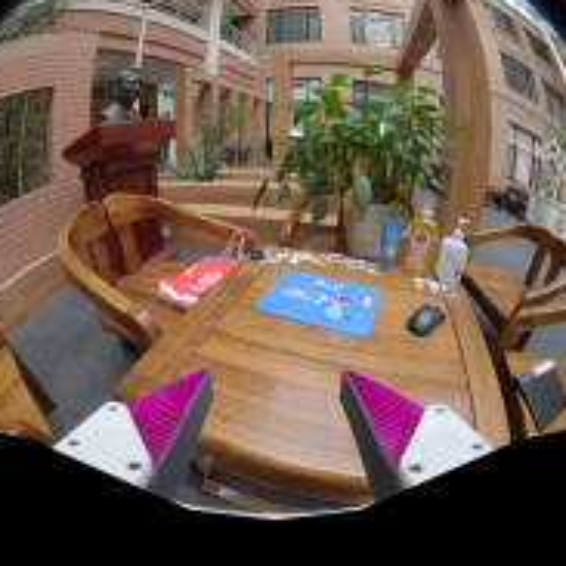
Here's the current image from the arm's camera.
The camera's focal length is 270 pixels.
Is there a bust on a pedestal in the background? Yes, there is.
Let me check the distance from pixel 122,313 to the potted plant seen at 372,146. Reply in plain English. Roughly 117.6 centimeters.
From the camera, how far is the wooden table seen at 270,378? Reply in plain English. It's roughly 42.6 centimeters from the lens.
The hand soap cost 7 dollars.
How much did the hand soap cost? 7 dollars
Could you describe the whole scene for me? A wooden table with wooden chairs around it stands in a courtyard-like space surrounded by brick walls and windows. On the table are a blue mat, a dark computer mouse, a red and white bag, some bottles and a few small items, with a large leafy potted plant behind it. Two gripper fingers with magenta inner surfaces reach in from the bottom, and a dark bust sits on a reddish-brown pedestal at the left.
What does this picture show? It shows a gripper's two fingers in front of a wooden table holding a blue mat, a mouse and several bottles, with a leafy plant and brick building walls behind.
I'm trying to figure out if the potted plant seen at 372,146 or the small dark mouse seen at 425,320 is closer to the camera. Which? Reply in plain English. The small dark mouse, I think.
